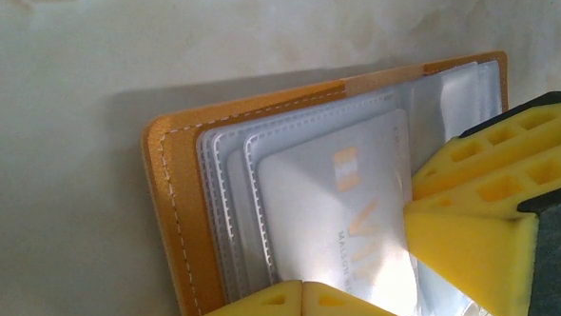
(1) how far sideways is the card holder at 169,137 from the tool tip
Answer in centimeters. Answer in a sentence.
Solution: The left/right displacement of the card holder at 169,137 relative to the tool tip is 2.7 cm left.
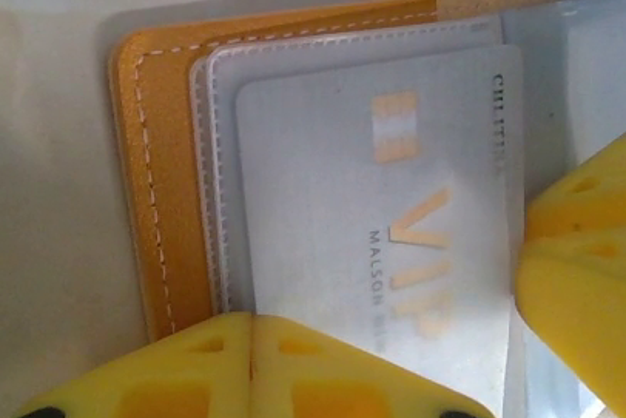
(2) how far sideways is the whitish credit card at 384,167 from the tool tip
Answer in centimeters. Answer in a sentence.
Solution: The left/right displacement of the whitish credit card at 384,167 relative to the tool tip is 2.2 cm right.
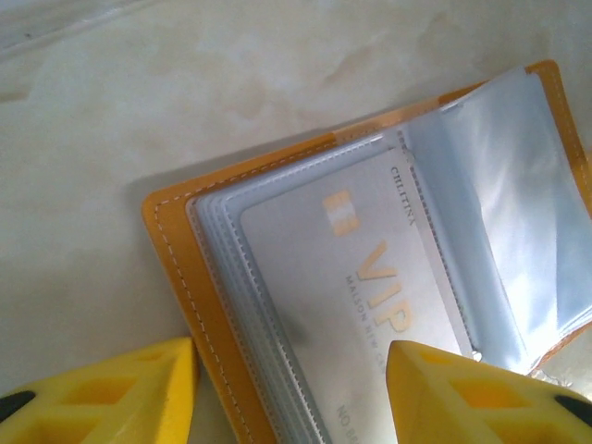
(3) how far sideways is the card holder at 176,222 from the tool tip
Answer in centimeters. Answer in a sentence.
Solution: The left/right displacement of the card holder at 176,222 relative to the tool tip is 3.0 cm left.
